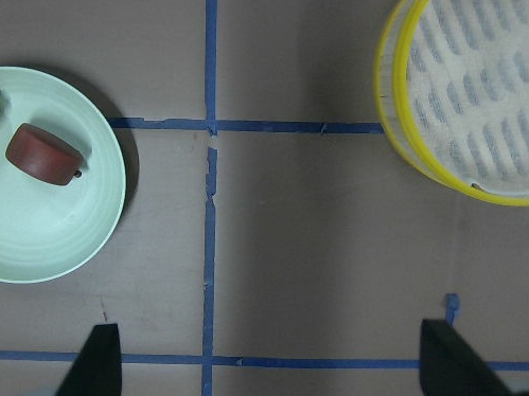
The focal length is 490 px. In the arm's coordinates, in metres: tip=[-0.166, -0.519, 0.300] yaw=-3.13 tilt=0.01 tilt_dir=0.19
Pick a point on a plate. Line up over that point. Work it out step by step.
Plate: at (13, 243)
Going straight down, the gripper lands at: (246, 181)
Gap right in the image ≈ -0.229 m
Gap up in the image ≈ -0.054 m
Image right, in the arm's axes = (cos(yaw), sin(yaw)) = (cos(-3.13), sin(-3.13)) = (-1.000, -0.012)
Image up, in the arm's axes = (-sin(yaw), cos(yaw)) = (0.012, -1.000)
Move = gap right * image right + gap up * image up = -0.229 * (-1.000, -0.012) + (-0.054) * (0.012, -1.000) = (0.228, 0.057) m
Goal = tip + move = (-0.166, -0.519) + (0.228, 0.057) = (0.062, -0.462) m
Distance to move = sqrt(0.228^2 + 0.057^2) = 0.235 m
Lined up before moving (within 0.02 m)? 0.235 >= 0.02, so no
